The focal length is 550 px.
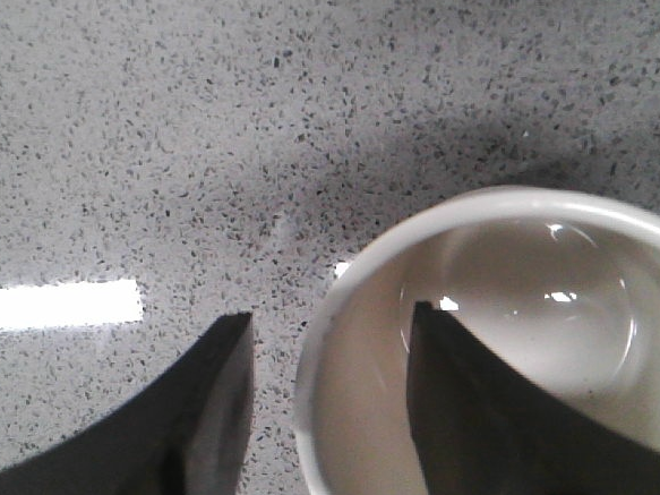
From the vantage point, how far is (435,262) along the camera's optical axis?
0.20 meters

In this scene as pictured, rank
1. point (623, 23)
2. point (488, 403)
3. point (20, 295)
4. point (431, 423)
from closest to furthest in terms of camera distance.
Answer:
point (488, 403)
point (431, 423)
point (623, 23)
point (20, 295)

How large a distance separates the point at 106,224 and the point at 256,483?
0.12m

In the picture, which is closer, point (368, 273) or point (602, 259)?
point (368, 273)

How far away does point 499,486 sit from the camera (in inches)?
3.04

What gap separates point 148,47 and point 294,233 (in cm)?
9.2

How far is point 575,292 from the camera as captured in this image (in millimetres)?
185

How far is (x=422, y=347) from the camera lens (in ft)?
0.37

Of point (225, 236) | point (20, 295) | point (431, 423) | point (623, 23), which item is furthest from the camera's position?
point (20, 295)

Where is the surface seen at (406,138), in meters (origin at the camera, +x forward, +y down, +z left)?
(0.192, -0.038, -0.027)

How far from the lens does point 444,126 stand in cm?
18.8

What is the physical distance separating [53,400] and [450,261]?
18.5 centimetres

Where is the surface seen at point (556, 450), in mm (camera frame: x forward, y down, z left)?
(69, 25, -28)

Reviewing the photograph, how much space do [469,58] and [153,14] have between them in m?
0.12

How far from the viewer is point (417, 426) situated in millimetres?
115

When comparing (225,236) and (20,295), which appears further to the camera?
(20,295)

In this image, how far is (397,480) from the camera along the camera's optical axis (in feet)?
0.49

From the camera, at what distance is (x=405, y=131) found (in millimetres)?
192

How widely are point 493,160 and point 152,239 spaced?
5.33 inches

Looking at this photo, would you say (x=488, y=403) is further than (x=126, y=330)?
No

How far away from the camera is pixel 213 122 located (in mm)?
211

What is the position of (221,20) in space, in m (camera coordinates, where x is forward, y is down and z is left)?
(0.204, -0.084, 0.040)

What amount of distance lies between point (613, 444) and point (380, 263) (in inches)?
2.09
